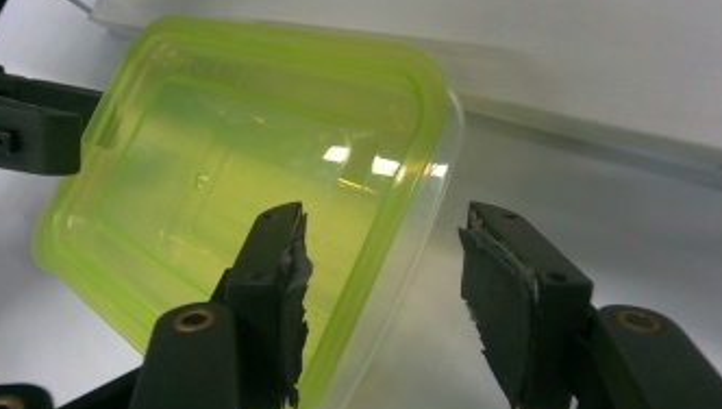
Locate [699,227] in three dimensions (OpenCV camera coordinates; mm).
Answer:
(91, 6, 130)

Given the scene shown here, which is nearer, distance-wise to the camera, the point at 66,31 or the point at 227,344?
the point at 227,344

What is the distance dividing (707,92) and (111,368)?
25.2cm

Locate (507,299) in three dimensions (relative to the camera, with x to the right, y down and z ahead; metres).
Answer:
(0.026, 0.017, 0.085)

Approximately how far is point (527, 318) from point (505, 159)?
9.2 centimetres

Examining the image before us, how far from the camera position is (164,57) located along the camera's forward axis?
0.192 m

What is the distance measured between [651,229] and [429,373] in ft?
0.255

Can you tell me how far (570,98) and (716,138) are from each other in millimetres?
37

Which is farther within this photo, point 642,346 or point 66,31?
point 66,31

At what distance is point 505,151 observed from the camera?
16.1 cm

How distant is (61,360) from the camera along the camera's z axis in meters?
0.236

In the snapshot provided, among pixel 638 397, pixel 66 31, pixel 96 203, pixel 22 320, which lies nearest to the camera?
pixel 638 397

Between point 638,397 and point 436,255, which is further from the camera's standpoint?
point 436,255

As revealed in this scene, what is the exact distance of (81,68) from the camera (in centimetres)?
31.4

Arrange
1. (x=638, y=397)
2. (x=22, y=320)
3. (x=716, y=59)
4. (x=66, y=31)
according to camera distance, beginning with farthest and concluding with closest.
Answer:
1. (x=66, y=31)
2. (x=22, y=320)
3. (x=716, y=59)
4. (x=638, y=397)

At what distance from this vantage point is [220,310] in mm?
73

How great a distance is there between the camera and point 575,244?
0.143 meters

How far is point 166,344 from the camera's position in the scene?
65mm

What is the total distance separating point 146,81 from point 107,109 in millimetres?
19

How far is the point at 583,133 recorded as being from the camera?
0.475 ft

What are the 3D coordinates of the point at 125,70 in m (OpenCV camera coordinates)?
(-0.097, -0.055, 0.191)

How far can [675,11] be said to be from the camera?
134 millimetres

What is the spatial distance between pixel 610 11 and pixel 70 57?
334mm
